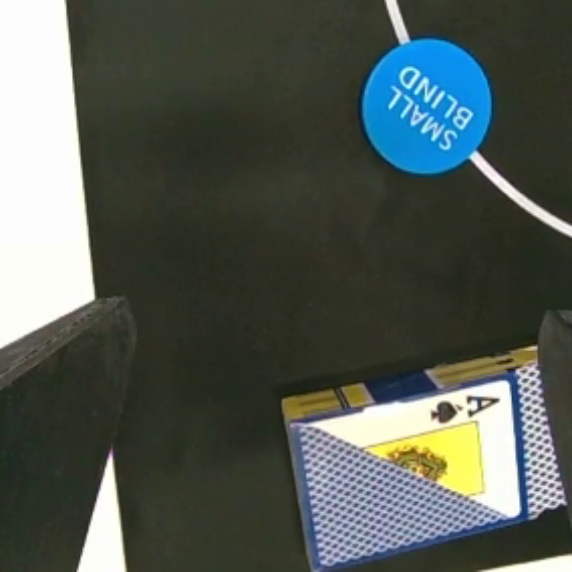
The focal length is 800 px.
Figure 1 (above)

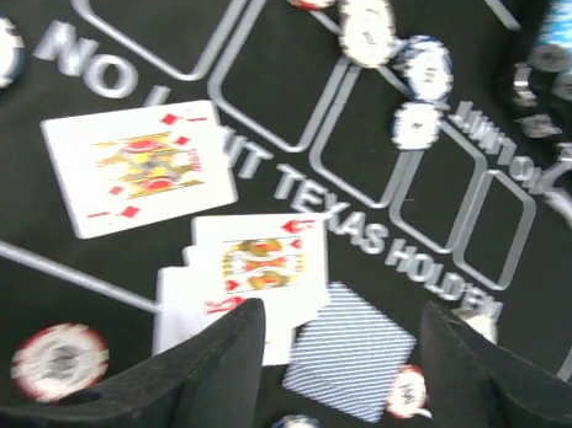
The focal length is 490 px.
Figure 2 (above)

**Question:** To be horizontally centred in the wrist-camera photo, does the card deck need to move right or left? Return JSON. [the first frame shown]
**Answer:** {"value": "left"}

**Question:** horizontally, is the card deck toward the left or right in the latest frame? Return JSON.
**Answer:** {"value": "left"}

